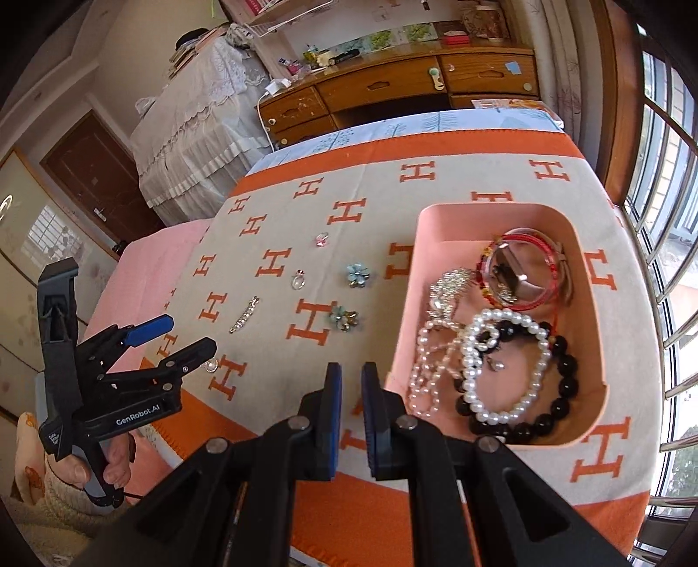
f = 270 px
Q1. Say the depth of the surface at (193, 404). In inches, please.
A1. 10.2in

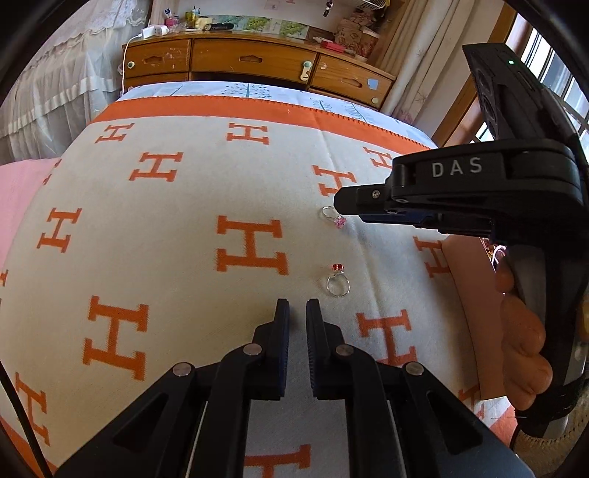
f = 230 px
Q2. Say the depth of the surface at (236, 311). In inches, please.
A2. 4.9in

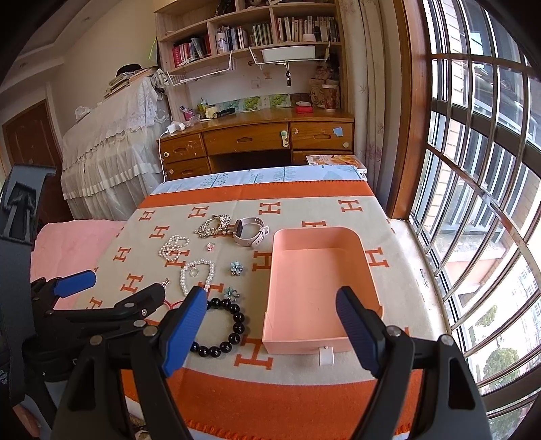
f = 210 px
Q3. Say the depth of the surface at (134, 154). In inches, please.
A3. 42.0in

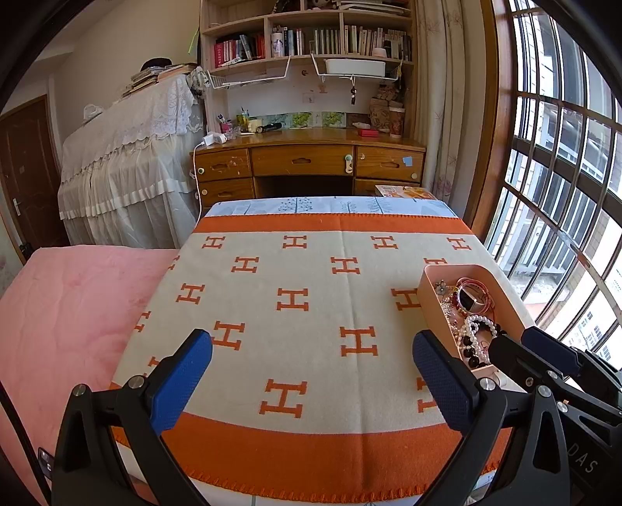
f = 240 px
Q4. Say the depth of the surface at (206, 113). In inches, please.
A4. 44.5in

